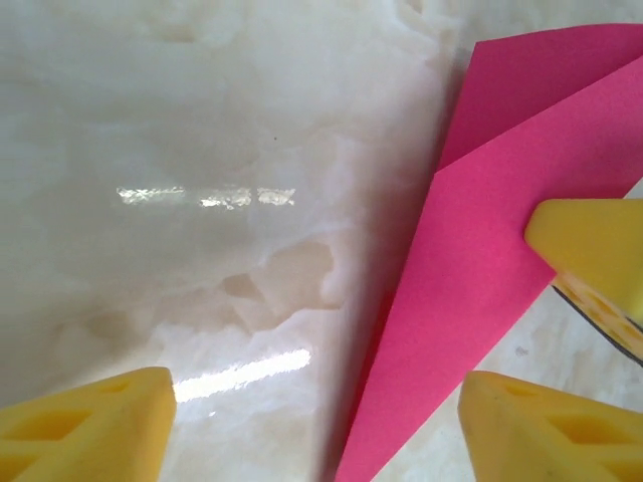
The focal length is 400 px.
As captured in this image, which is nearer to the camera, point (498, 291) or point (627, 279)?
point (627, 279)

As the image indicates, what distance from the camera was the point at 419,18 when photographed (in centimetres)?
14.1

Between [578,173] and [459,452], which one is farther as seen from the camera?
[459,452]

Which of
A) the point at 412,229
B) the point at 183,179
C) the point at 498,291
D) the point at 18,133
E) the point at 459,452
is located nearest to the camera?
the point at 18,133

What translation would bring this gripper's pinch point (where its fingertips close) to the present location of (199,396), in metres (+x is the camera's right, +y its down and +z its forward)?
(-0.036, 0.011, 0.025)

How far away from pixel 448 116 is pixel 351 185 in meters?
0.055

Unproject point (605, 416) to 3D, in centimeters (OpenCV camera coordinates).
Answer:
(5.1, 3.0, 6.9)

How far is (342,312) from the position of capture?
0.143 meters

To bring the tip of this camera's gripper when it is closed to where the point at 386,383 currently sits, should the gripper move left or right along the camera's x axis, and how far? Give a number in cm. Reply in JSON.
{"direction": "right", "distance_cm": 2.3}

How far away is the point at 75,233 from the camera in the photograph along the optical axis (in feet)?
0.309

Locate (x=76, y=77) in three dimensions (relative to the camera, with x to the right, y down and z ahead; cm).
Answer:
(-5.4, -3.8, 8.9)

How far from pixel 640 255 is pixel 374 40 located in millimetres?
99

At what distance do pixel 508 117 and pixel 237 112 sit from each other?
85 millimetres

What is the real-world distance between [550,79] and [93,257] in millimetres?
145

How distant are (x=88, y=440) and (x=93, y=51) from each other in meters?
0.082

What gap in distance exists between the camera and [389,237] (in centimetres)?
15.0

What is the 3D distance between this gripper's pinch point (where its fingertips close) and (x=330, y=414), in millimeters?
62

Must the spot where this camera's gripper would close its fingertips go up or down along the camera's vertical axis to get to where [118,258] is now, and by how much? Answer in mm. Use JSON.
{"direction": "up", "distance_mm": 31}

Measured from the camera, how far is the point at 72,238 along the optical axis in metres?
0.094

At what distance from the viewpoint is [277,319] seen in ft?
0.424

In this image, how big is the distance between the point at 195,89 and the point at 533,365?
0.233m

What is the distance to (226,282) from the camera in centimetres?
11.8

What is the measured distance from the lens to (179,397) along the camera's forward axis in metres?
0.115

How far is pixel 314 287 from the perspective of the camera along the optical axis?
0.135m

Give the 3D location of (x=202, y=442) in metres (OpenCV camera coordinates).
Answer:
(-0.035, 0.061, 0.121)

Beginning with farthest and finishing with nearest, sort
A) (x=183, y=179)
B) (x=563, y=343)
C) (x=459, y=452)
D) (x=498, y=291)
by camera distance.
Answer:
(x=563, y=343) > (x=459, y=452) > (x=498, y=291) > (x=183, y=179)

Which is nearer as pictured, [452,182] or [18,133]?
[18,133]
